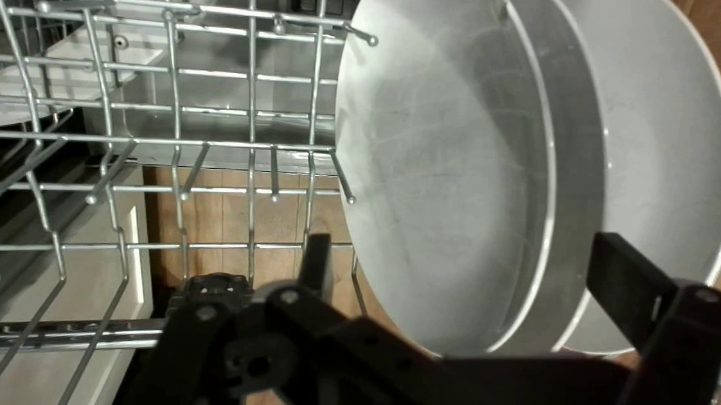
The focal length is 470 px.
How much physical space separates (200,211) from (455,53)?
0.888m

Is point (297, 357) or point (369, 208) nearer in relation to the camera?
point (297, 357)

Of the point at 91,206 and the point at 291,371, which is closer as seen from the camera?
the point at 291,371

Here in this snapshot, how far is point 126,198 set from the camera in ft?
2.483

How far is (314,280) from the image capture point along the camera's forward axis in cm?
12.6

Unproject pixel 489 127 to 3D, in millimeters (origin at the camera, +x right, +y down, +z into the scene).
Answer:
(53, -31, 191)

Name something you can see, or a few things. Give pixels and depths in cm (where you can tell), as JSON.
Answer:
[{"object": "plate", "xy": [442, 167], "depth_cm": 22.4}, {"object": "rack", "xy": [217, 143]}, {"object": "prongs", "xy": [274, 172]}]

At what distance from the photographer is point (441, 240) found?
231mm

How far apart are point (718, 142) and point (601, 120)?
5.7cm

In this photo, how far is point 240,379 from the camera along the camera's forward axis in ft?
0.373

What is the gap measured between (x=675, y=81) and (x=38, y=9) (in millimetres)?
322

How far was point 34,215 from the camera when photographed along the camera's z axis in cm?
53.9

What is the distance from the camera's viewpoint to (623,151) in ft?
0.631

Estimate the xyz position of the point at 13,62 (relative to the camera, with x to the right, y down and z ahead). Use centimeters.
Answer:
(-21.2, -8.6, 29.6)

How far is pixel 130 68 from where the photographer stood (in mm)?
308

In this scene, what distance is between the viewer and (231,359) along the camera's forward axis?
0.111 m

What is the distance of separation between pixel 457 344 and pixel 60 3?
0.927ft

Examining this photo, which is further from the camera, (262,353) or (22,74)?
(22,74)
